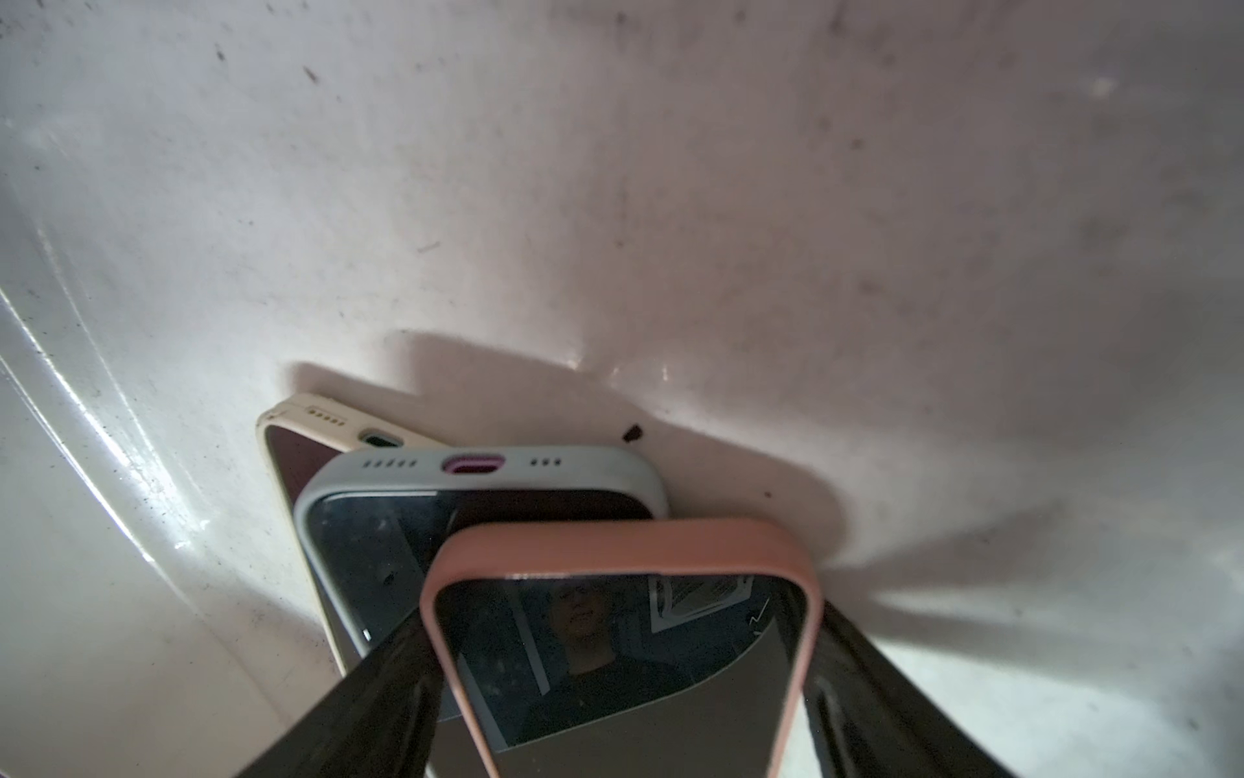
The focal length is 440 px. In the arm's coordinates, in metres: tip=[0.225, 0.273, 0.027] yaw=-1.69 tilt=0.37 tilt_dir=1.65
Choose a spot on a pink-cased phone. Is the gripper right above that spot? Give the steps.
Pink-cased phone: pixel (619, 674)
Where the gripper would land: (617, 629)
Gap right in the picture ≈ 0.003 m
Gap up in the picture ≈ -0.001 m
Picture right, in the arm's axes = (cos(yaw), sin(yaw)) = (cos(-1.69), sin(-1.69)) = (-0.119, -0.993)
Picture up, in the arm's axes = (-sin(yaw), cos(yaw)) = (0.993, -0.119)
Move = gap right * picture right + gap up * picture up = 0.003 * (-0.119, -0.993) + (-0.001) * (0.993, -0.119) = (-0.001, -0.003) m
Target = tip + move = (0.225, 0.273) + (-0.001, -0.003) = (0.224, 0.270) m
Distance to move = sqrt((-0.001)^2 + (-0.003)^2) = 0.003 m
Lined up (within 0.02 m)? 0.003 < 0.02, so yes
